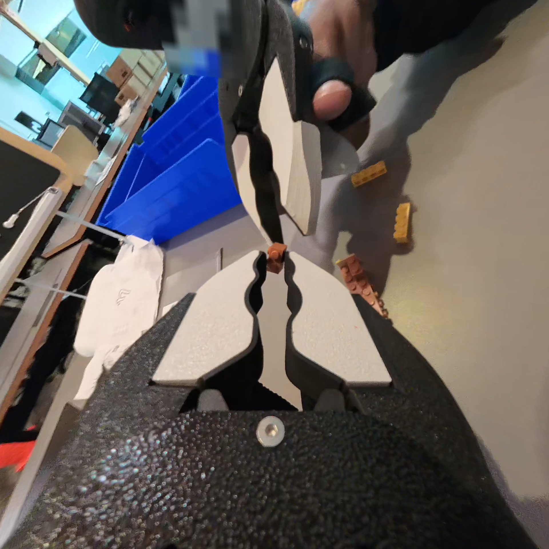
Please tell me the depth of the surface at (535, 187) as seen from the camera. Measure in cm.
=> 16 cm
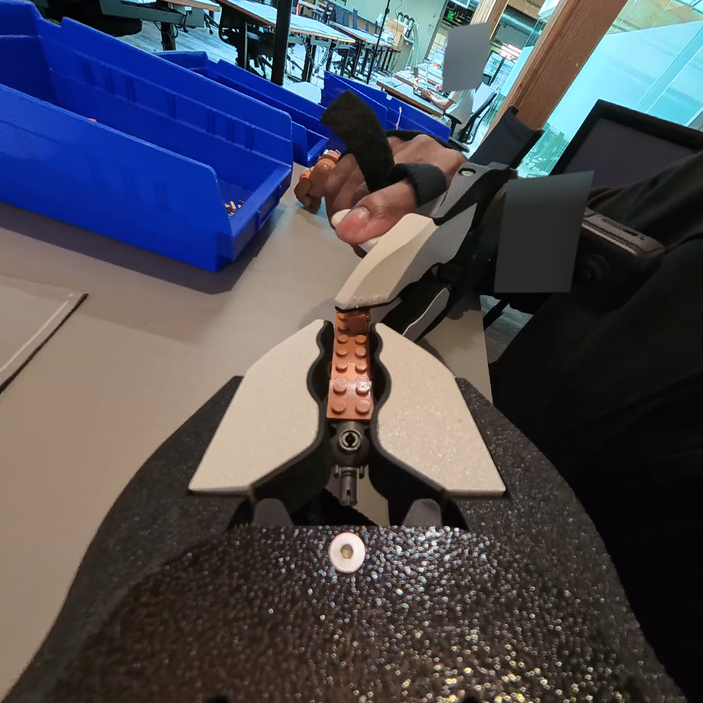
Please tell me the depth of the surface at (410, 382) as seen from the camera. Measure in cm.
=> 9 cm
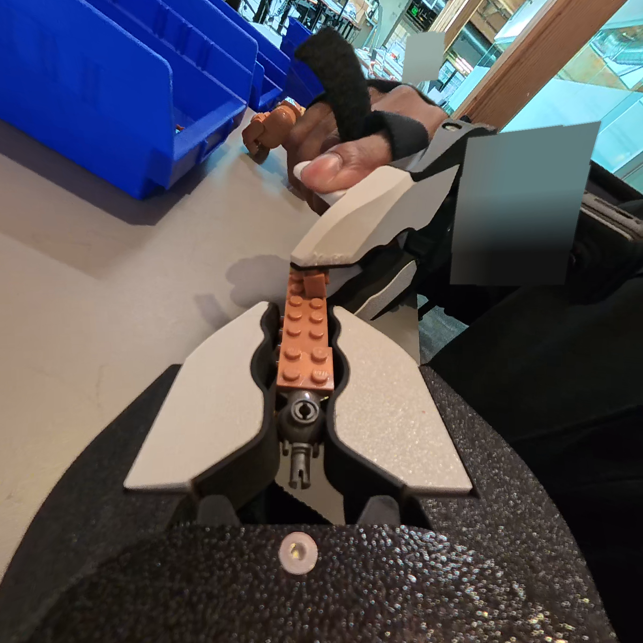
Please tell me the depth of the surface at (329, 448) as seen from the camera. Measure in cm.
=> 7 cm
